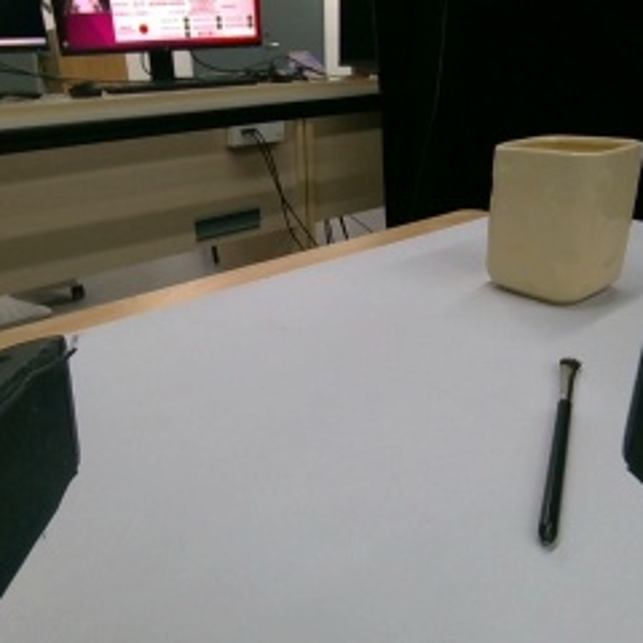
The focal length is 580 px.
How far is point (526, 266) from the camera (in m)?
0.428
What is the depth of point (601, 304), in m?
0.424
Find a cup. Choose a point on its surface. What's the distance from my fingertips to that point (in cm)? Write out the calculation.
Where the fingertips would meet: pixel (337, 359), depth ≈ 11.4 cm
Cup: pixel (563, 178), depth ≈ 38.8 cm
Forward = object depth - fingertip depth = 38.8 - 11.4 = 27.4 cm
Right of the fingertips ≈ 17.6 cm
Down from the fingertips ≈ -10.4 cm
Straight-line distance = √(forward² + right² + down²) = √(27.4² + 17.6² + (-10.4)²) = 34.2 cm
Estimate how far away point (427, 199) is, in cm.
147.0
